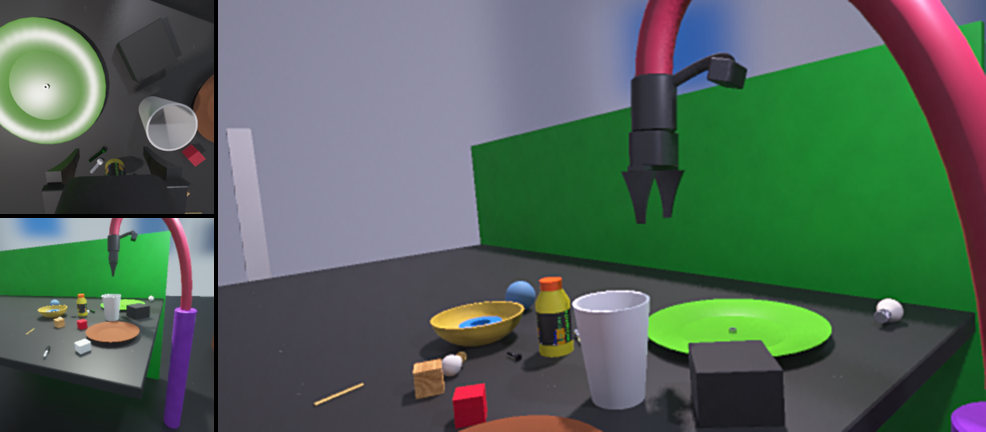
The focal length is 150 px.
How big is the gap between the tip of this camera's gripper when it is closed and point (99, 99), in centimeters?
16.4

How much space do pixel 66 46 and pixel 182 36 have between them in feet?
0.742

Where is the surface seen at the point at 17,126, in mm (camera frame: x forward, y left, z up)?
(325, 192, -41)

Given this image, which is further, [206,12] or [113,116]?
[206,12]

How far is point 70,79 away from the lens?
1.014 feet

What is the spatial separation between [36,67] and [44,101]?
0.070m

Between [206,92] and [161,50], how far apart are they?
0.480 feet

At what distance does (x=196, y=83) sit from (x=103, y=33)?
0.219 metres

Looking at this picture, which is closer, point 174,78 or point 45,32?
point 45,32

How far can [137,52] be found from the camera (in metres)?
0.253

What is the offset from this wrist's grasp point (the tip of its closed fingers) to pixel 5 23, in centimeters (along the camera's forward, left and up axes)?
(12.0, 19.3, 20.3)

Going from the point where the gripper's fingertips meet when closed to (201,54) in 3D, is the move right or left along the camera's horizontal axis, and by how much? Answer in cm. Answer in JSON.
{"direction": "right", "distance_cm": 18.7}

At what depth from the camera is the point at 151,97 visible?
311mm

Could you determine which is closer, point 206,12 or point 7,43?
point 7,43

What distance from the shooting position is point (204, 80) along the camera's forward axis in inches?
12.67

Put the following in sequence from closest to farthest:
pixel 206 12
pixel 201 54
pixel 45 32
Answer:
pixel 45 32
pixel 201 54
pixel 206 12

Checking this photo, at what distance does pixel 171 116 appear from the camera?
30.2 centimetres

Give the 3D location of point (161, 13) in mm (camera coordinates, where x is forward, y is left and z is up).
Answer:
(284, -102, 175)

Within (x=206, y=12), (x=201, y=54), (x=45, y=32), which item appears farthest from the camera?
(x=206, y=12)

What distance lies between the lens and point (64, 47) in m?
0.287

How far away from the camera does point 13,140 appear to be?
348 mm

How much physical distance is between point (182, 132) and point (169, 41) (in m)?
0.155

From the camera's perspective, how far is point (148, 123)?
9.16 inches

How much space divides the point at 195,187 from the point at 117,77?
35.7cm

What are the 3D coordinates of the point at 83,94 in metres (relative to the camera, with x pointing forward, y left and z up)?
(0.316, 0.049, 0.026)

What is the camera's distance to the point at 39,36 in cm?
28.0
